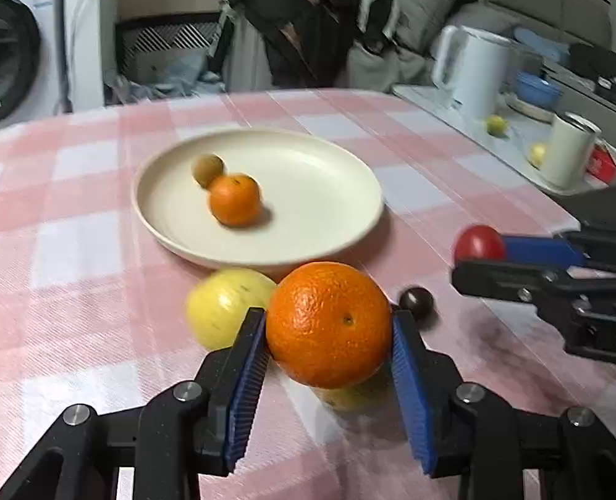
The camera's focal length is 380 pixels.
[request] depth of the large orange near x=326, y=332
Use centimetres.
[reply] About 9.8 cm.
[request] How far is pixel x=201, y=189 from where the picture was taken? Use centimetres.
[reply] Roughly 31.1 cm.
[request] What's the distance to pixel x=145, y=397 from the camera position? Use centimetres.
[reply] I'd say 17.2 cm.
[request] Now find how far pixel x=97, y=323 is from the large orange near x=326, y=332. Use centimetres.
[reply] 17.0 cm
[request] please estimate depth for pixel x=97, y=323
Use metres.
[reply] It's 0.202 m away.
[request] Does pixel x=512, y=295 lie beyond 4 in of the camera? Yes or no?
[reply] Yes
